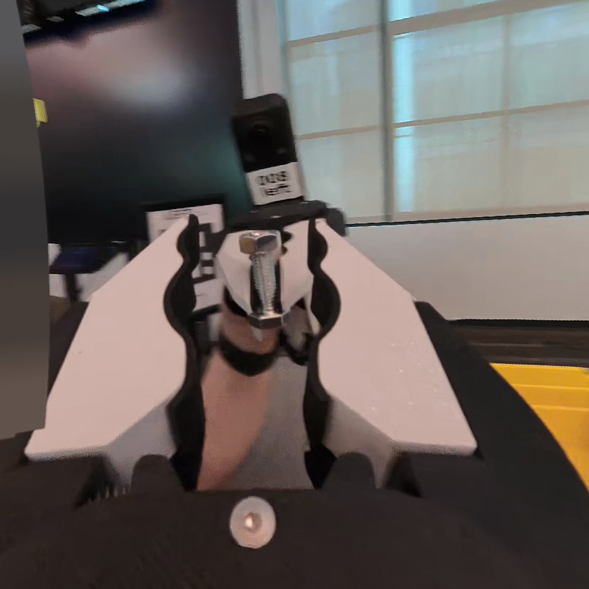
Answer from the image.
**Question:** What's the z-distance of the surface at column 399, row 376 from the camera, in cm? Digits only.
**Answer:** 7.8

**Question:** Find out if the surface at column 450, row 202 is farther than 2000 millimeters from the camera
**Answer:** Yep.

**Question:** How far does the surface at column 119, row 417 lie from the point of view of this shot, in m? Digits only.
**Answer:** 0.067

